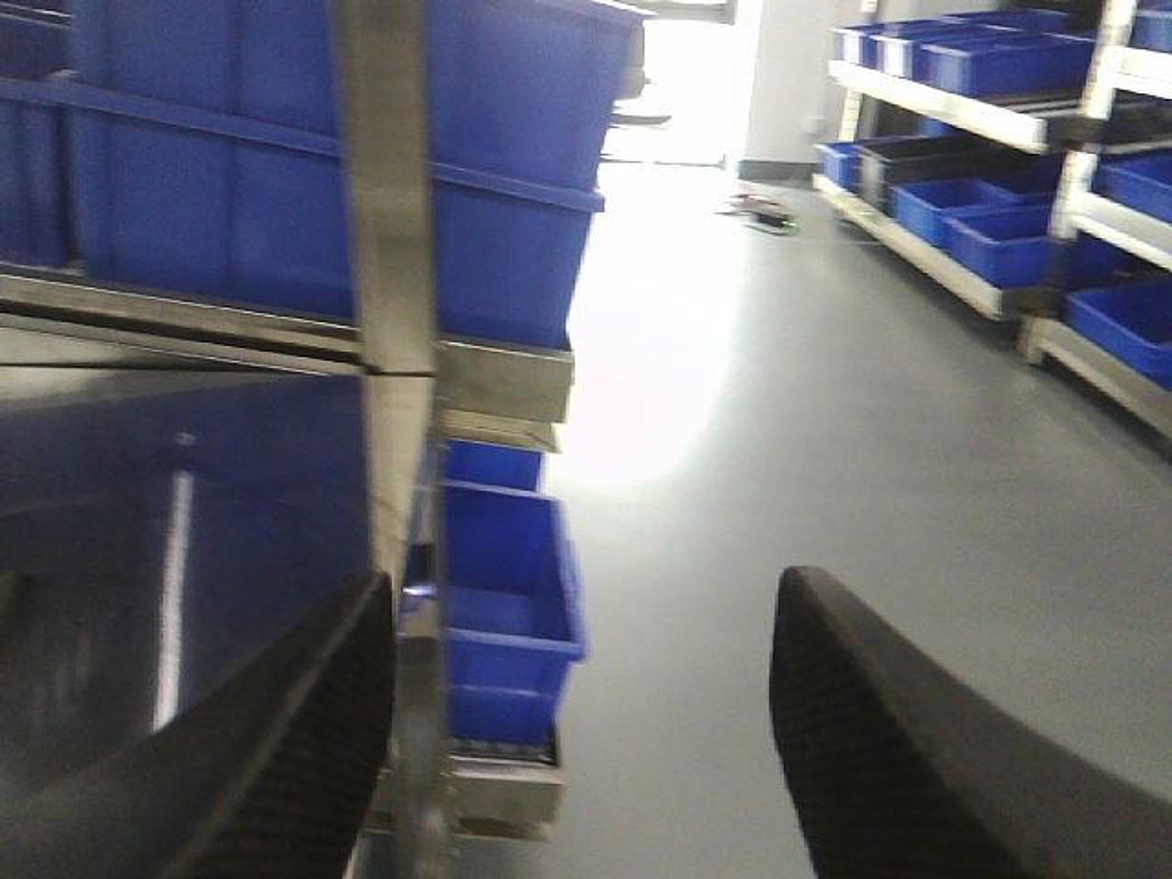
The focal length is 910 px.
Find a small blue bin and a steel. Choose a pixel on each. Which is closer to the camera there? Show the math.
Small blue bin: pixel (515, 596), depth ≈ 151.8 cm
Steel: pixel (379, 35), depth ≈ 68.6 cm
Comparison: 68.6 < 151.8
Closer: steel
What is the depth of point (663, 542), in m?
2.152
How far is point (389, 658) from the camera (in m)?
0.114
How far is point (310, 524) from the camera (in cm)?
58.7
